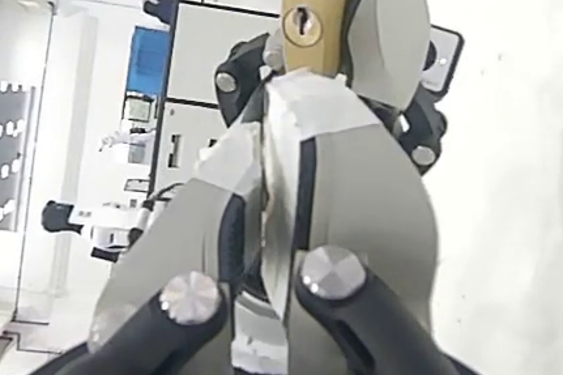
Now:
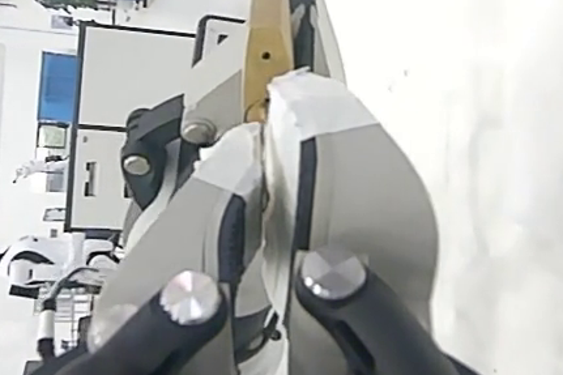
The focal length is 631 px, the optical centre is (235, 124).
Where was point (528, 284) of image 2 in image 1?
out of view
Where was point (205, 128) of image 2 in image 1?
hidden
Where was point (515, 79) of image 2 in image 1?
out of view
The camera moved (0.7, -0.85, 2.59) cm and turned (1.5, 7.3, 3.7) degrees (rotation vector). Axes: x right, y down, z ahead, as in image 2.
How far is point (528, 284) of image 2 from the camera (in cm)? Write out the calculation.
Match in image 1: out of view, so can't triangulate
Depth ≈ 27.4 cm
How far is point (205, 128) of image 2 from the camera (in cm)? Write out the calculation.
Match in image 1: hidden, so can't triangulate
Depth ≈ 18.0 cm
